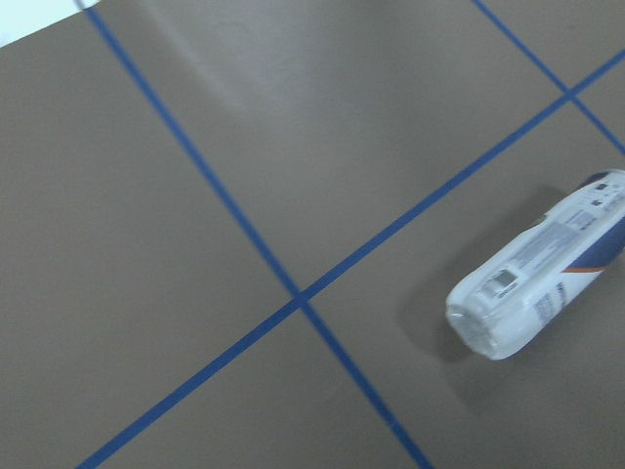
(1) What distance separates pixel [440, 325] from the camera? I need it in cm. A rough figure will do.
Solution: 44 centimetres
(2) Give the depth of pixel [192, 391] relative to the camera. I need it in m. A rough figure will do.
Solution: 0.40 metres
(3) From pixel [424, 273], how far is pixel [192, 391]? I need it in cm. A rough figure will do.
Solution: 24 centimetres
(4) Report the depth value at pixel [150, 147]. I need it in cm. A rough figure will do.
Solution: 46 centimetres
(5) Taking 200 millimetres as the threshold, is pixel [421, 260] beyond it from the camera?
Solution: Yep
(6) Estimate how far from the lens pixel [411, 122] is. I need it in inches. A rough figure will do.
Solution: 20 inches
